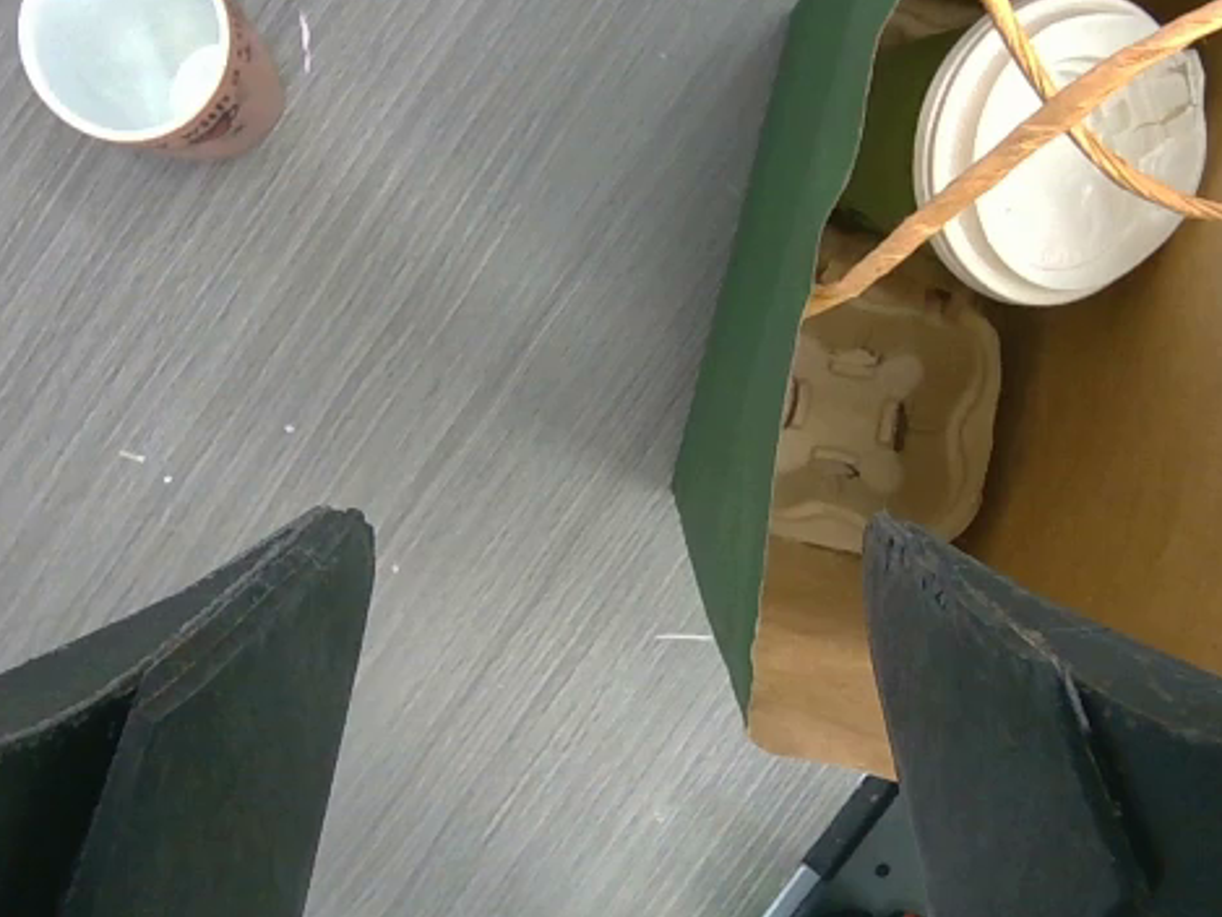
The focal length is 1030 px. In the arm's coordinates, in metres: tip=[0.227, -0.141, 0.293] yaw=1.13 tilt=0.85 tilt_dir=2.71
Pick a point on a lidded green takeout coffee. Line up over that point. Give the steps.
Lidded green takeout coffee: at (1072, 222)
Going straight down, the gripper lands at: (622, 430)
Offset right in the picture ≈ 0.128 m
Offset up in the picture ≈ 0.067 m
Picture right, in the arm's axes = (cos(yaw), sin(yaw)) = (cos(1.13), sin(1.13)) = (0.427, 0.904)
Picture up, in the arm's axes = (-sin(yaw), cos(yaw)) = (-0.904, 0.427)
Move = offset right × picture right + offset up × picture up = 0.128 × (0.427, 0.904) + 0.067 × (-0.904, 0.427) = (-0.006, 0.144) m
Goal = tip + move = (0.227, -0.141) + (-0.006, 0.144) = (0.221, 0.003) m
Length of the move = √((-0.006)² + 0.144²) = 0.144 m
Already lined up (within 0.02 m)? 0.144 ≥ 0.02, so no
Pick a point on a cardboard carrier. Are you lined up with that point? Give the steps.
Cardboard carrier: at (881, 412)
Going straight down, the gripper lands at: (622, 430)
Offset right in the picture ≈ 0.104 m
Offset up in the picture ≈ 0.008 m
Picture right, in the arm's axes = (cos(yaw), sin(yaw)) = (cos(1.13), sin(1.13)) = (0.427, 0.904)
Picture up, in the arm's axes = (-sin(yaw), cos(yaw)) = (-0.904, 0.427)
Move = offset right × picture right + offset up × picture up = 0.104 × (0.427, 0.904) + 0.008 × (-0.904, 0.427) = (0.037, 0.097) m
Goal = tip + move = (0.227, -0.141) + (0.037, 0.097) = (0.264, -0.044) m
Length of the move = √(0.037² + 0.097²) = 0.104 m
Lined up (within 0.02 m)? 0.104 ≥ 0.02, so no
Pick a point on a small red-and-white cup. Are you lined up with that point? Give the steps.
Small red-and-white cup: at (139, 45)
Going straight down, the gripper lands at: (622, 430)
Offset right in the picture ≈ -0.182 m
Offset up in the picture ≈ 0.147 m
Picture right, in the arm's axes = (cos(yaw), sin(yaw)) = (cos(1.13), sin(1.13)) = (0.427, 0.904)
Picture up, in the arm's axes = (-sin(yaw), cos(yaw)) = (-0.904, 0.427)
Move = offset right × picture right + offset up × picture up = -0.182 × (0.427, 0.904) + 0.147 × (-0.904, 0.427) = (-0.211, -0.102) m
Goal = tip + move = (0.227, -0.141) + (-0.211, -0.102) = (0.016, -0.243) m
Length of the move = √((-0.211)² + (-0.102)²) = 0.234 m
Lined up (within 0.02 m)? 0.234 ≥ 0.02, so no
